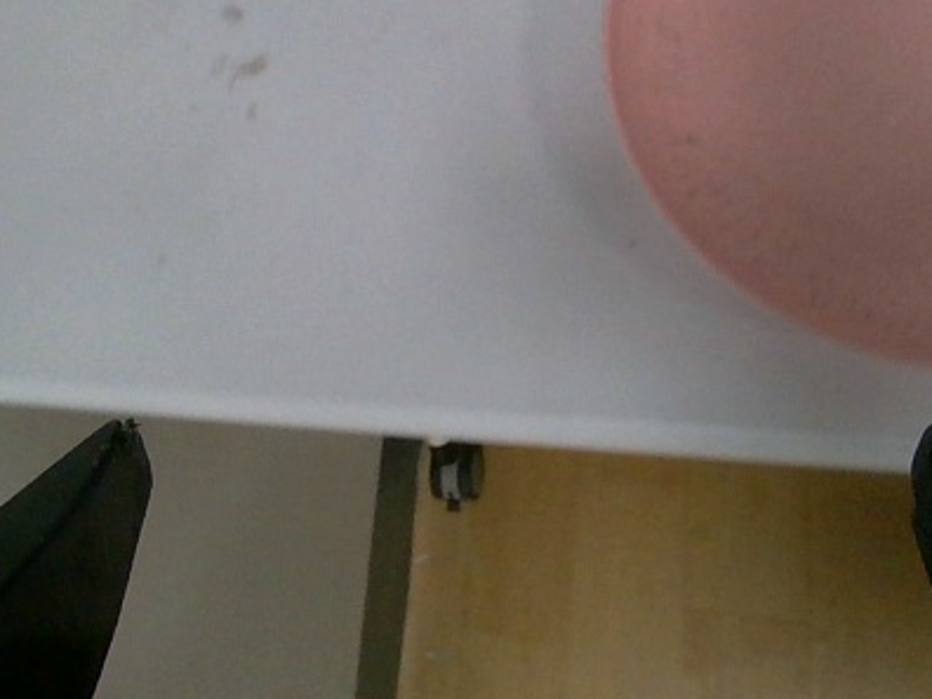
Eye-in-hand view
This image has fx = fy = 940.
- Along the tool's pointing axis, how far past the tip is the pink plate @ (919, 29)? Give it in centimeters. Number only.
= 22.9
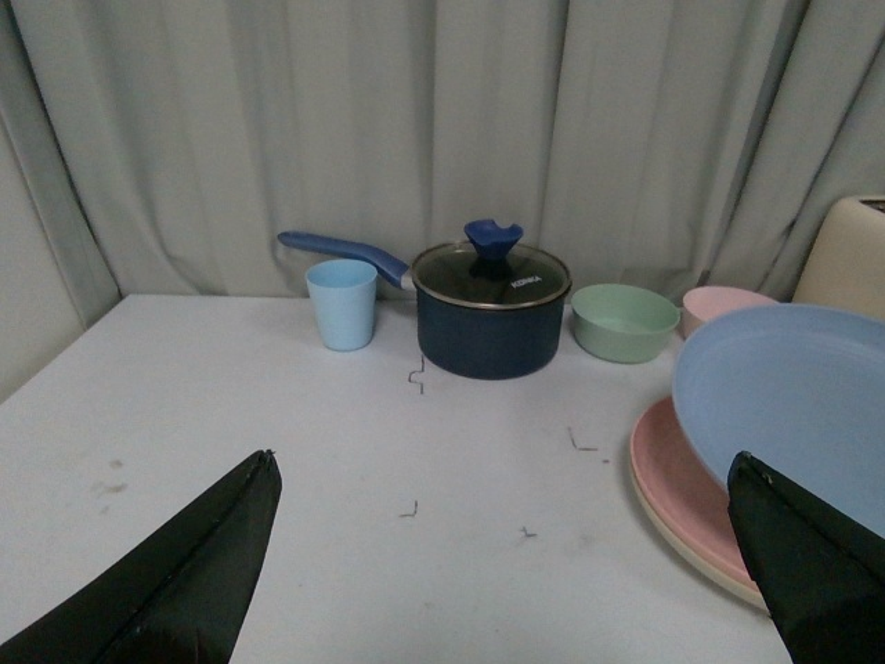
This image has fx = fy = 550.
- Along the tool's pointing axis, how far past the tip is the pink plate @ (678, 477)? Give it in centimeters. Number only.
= 24.4
